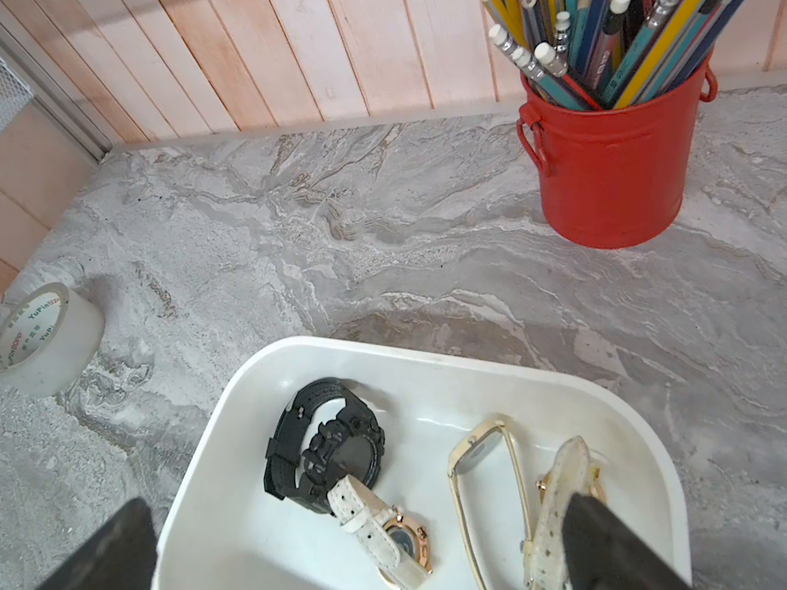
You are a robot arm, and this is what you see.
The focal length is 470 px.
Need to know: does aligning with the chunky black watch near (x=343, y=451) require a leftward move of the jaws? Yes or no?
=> Yes.
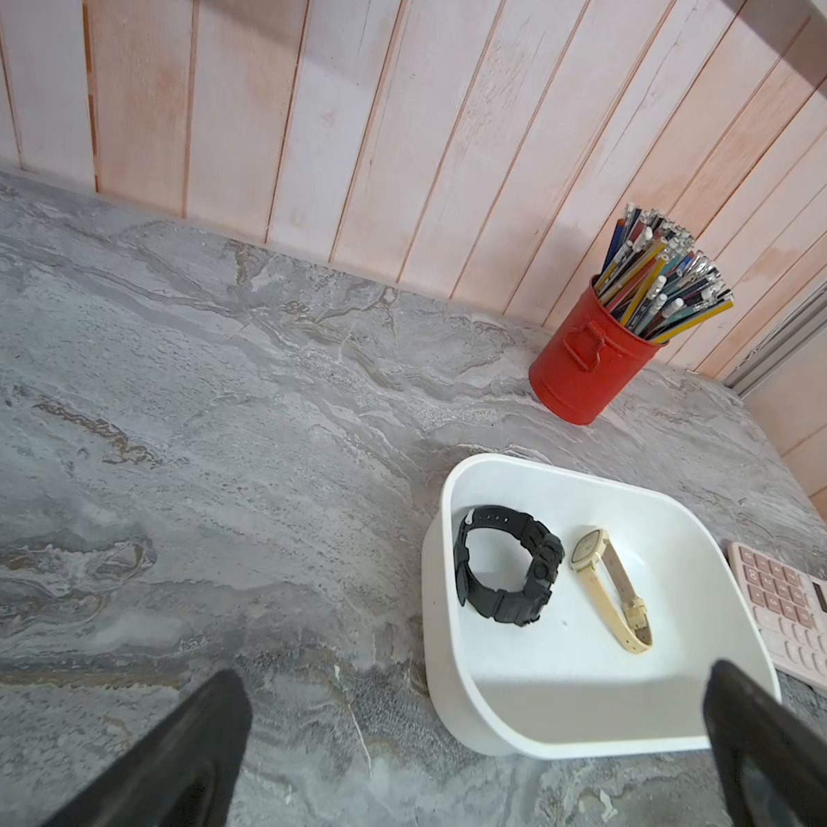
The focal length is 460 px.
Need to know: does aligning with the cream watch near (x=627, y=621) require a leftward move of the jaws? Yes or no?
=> No.
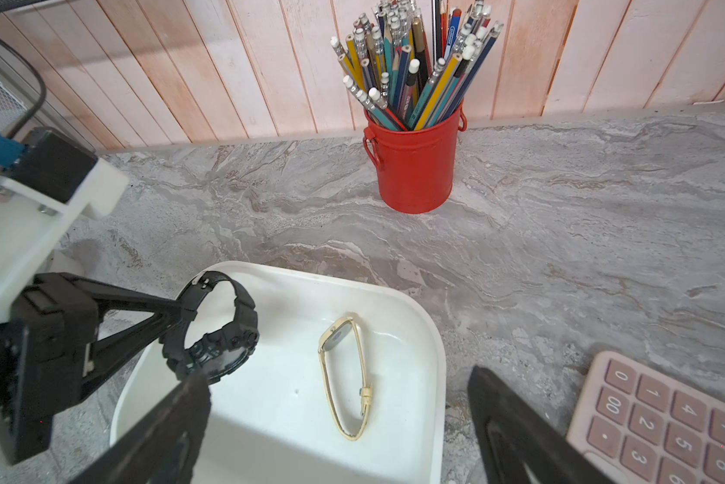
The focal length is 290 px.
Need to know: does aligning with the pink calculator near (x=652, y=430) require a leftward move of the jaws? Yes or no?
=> No.
